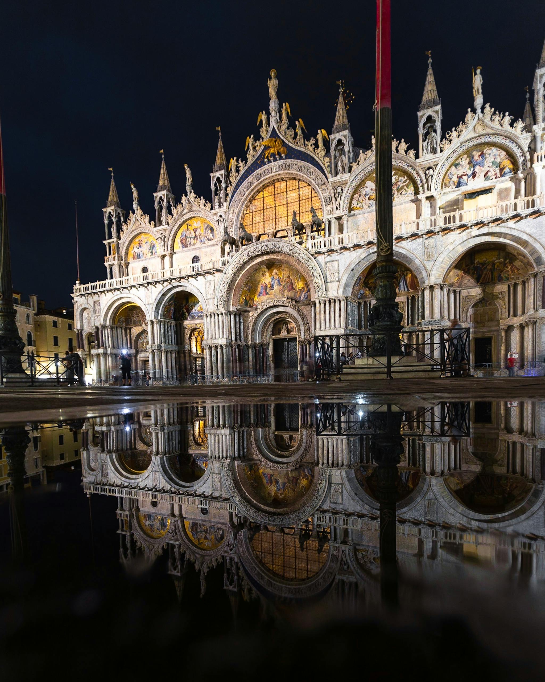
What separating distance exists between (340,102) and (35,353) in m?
32.0

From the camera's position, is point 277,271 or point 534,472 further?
point 277,271

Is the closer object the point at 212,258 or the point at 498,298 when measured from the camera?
the point at 498,298

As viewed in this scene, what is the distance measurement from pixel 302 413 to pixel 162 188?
22.7m

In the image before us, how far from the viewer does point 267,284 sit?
1825cm

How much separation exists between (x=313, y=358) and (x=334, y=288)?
11.6 feet

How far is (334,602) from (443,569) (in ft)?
0.66

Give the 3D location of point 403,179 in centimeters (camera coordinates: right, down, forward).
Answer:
(580, -716, 1592)

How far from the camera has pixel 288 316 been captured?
18.1 metres

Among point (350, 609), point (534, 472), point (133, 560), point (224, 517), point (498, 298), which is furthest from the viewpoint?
point (498, 298)

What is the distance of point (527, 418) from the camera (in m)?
2.34

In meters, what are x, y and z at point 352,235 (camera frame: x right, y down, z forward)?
(3.39, -4.44, 15.15)

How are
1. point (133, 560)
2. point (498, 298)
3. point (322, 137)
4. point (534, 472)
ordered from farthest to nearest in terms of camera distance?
point (322, 137) → point (498, 298) → point (534, 472) → point (133, 560)

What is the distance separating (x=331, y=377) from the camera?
422 inches

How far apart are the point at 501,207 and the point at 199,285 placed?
13.5 m

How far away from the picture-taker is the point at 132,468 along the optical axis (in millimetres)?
1480

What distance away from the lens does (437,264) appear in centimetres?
1366

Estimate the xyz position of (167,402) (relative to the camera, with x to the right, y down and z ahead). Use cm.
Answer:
(-127, 75, 435)

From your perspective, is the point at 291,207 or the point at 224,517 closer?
the point at 224,517

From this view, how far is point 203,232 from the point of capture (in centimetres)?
2072

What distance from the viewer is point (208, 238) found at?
67.5 feet

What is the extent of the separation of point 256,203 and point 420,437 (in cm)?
1940

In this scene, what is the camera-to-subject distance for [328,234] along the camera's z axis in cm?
1703
